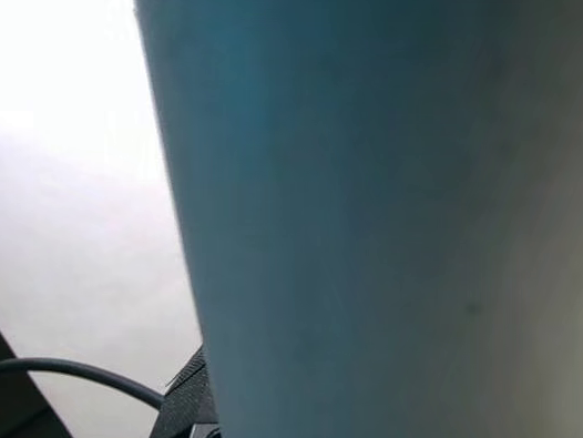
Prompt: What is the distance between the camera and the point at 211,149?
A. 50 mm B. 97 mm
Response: A.

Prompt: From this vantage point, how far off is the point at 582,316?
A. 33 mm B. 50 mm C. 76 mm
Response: B.

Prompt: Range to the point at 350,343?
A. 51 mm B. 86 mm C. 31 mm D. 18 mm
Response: A.

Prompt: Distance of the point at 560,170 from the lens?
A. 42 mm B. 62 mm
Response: A.

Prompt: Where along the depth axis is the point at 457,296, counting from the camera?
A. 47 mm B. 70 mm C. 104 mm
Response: A.

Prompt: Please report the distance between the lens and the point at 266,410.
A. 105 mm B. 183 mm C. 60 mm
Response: C.

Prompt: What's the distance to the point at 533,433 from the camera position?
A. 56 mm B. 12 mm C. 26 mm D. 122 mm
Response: A.

